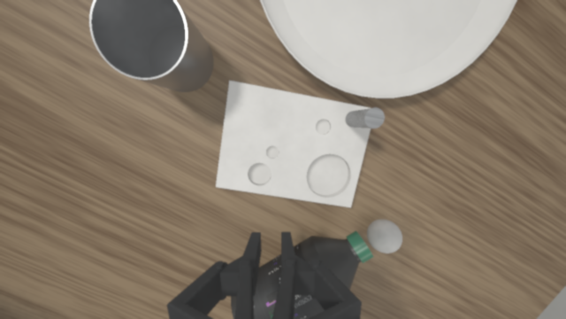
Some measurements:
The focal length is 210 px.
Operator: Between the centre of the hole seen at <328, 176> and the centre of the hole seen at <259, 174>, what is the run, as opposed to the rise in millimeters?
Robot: 76
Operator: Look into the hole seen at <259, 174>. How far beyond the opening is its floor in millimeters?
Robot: 7
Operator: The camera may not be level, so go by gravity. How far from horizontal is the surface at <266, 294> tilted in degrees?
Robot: 48
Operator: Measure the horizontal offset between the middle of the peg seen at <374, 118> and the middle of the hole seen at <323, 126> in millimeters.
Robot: 33
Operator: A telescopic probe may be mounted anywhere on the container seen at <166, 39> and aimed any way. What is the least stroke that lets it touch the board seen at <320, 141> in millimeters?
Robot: 22
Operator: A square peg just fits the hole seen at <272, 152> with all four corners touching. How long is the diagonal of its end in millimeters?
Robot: 14
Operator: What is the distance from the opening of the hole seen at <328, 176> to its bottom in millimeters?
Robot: 8
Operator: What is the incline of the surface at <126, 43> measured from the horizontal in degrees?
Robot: 89
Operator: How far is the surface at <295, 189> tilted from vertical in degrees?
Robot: 90
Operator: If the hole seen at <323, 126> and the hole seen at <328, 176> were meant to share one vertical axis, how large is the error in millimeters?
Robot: 54
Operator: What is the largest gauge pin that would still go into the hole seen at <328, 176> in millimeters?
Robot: 50
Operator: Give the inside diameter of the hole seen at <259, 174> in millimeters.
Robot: 26
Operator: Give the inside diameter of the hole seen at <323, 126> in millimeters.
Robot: 17
